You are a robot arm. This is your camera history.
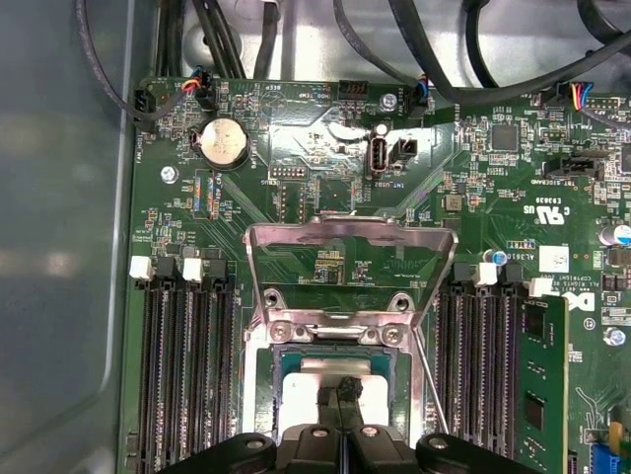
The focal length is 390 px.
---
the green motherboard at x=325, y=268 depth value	0.171 m
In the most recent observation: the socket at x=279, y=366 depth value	0.164 m
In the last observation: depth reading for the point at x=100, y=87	0.148 m
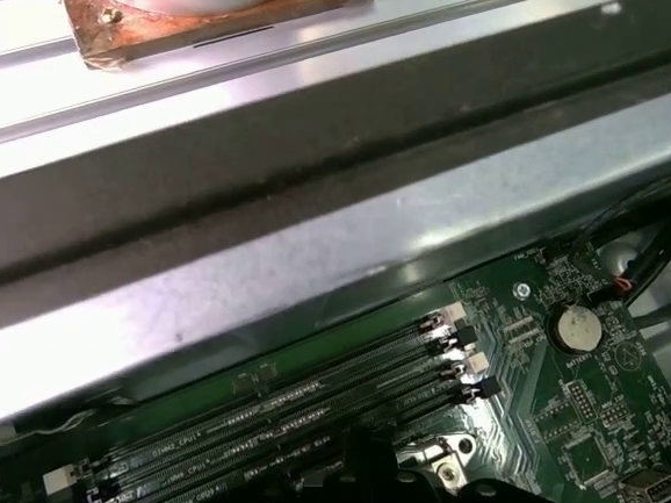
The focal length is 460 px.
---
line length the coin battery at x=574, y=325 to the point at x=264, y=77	0.193 m
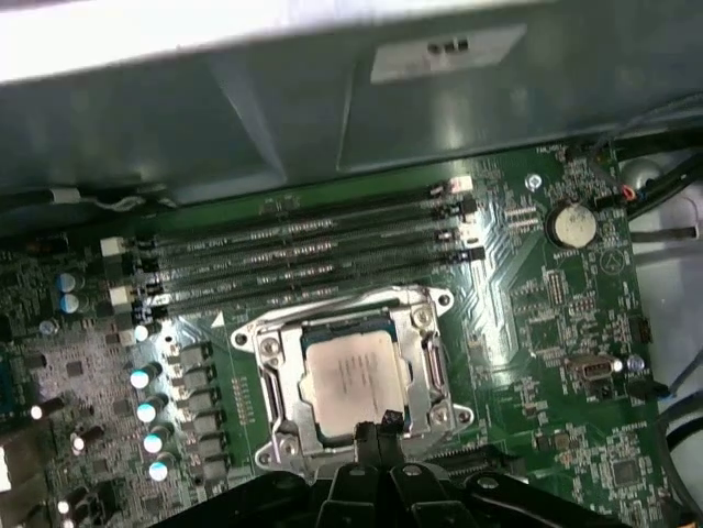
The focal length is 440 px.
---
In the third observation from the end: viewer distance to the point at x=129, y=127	0.169 m
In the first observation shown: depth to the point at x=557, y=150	0.174 m
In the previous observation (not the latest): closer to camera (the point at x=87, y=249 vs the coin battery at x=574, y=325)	the point at x=87, y=249
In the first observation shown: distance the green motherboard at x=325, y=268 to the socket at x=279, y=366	0.046 m
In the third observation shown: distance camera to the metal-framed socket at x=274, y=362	0.198 m
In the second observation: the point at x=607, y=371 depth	0.197 m
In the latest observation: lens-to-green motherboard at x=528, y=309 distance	0.208 m
